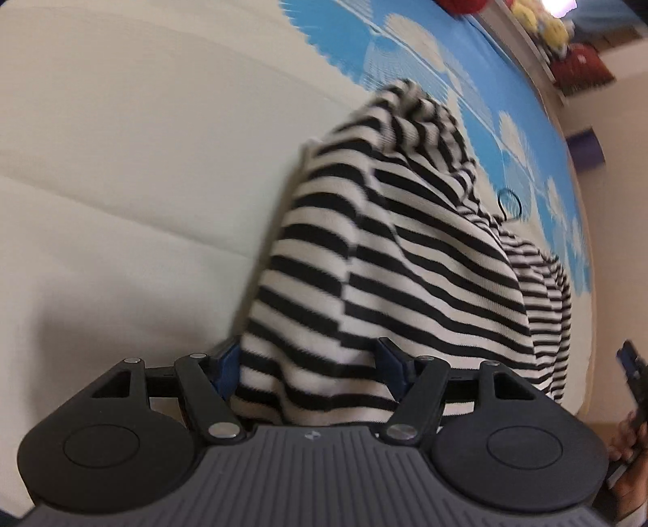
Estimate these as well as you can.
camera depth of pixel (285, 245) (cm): 13
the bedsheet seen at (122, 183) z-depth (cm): 12
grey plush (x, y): no grey plush visible
